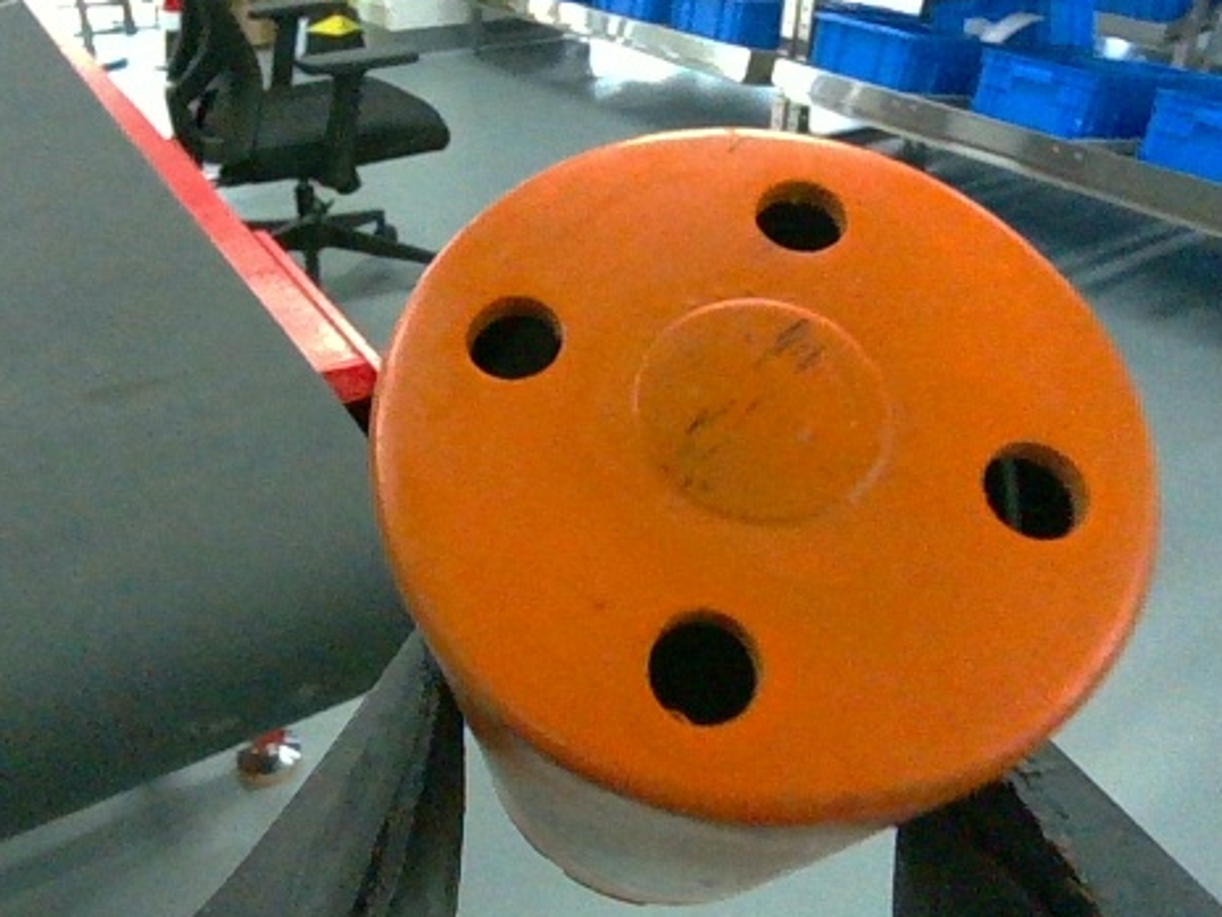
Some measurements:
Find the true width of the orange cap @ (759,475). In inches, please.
2 inches.
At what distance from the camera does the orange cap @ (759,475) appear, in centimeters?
6 centimeters.
